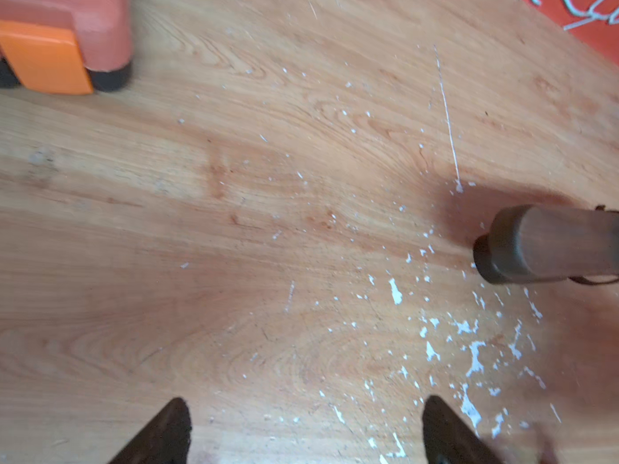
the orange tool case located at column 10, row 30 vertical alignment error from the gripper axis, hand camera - up by 10.6 cm
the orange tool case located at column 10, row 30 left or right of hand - left
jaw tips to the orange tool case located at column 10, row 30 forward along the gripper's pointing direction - 9.6 cm
